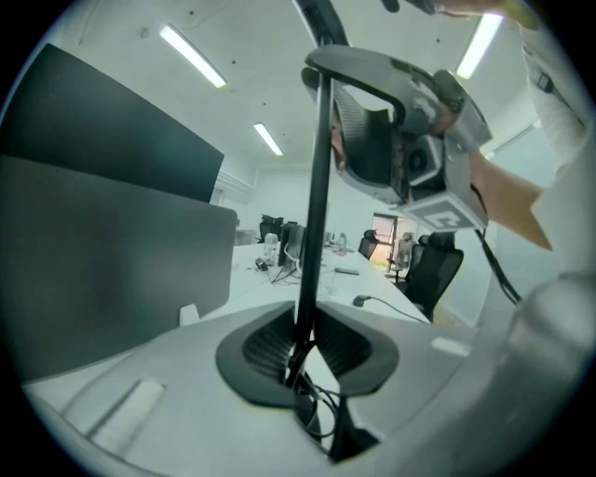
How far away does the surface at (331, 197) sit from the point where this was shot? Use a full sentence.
The camera is separated from the surface at (331, 197) by 4.06 m.
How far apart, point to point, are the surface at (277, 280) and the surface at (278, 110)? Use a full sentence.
The surface at (277, 280) and the surface at (278, 110) sit about 3.48 m from each other.
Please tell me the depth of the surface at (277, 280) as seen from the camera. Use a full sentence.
The distance from the camera to the surface at (277, 280) comes out to 0.58 m.
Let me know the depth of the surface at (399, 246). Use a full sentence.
The estimated depth of the surface at (399, 246) from the camera is 2.96 m.
